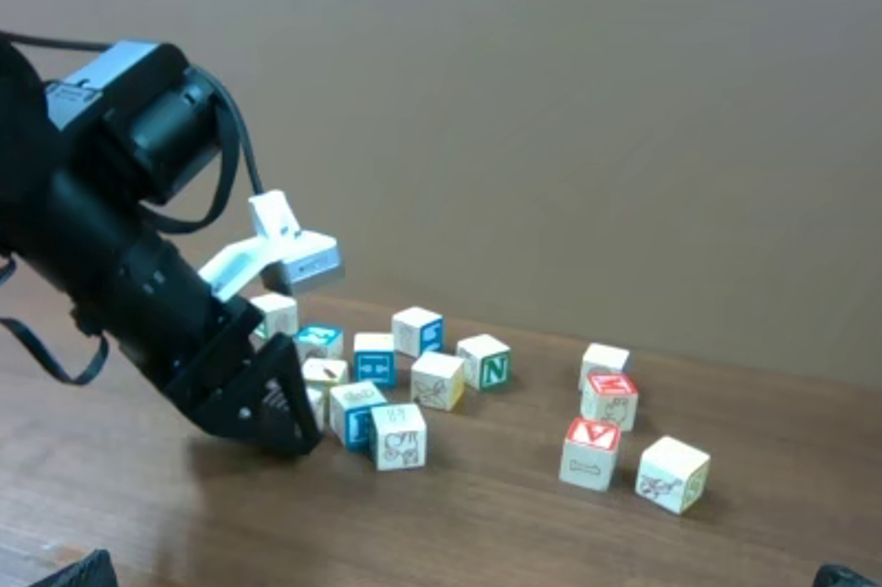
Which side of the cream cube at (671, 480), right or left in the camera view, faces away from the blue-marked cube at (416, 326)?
Right.
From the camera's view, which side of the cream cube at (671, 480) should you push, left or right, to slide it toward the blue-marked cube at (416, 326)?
Right.
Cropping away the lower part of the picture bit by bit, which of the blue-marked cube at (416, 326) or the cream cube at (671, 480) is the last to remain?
The blue-marked cube.
